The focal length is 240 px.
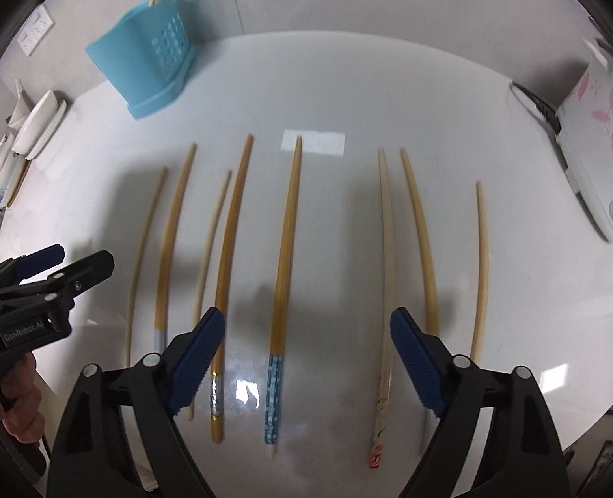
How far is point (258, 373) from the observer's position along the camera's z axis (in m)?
0.136

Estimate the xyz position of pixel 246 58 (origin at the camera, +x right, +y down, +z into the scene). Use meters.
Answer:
(-0.078, -0.244, 0.232)

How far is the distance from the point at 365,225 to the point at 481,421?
181 mm

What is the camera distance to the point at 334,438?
12.1cm

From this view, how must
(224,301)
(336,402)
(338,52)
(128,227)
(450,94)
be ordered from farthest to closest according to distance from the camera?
(338,52), (450,94), (128,227), (224,301), (336,402)

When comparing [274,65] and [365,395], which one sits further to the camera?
[274,65]

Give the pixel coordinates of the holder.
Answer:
(146, 66)

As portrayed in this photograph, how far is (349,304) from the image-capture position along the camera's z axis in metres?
0.146

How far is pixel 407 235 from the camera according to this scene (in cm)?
15.6

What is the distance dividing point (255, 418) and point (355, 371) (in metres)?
0.073

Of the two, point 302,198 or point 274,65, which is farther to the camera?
point 274,65

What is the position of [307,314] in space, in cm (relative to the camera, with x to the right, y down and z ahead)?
(0.0, 4.0, 14.6)

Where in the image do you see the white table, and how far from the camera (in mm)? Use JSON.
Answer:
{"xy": [343, 90], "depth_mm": 200}

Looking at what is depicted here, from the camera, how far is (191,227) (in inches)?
6.60

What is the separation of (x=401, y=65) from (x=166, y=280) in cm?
33.1

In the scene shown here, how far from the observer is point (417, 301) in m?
0.143

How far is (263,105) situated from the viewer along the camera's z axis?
199mm

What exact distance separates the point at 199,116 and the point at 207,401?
25.2 cm

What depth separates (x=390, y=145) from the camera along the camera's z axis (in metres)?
0.178
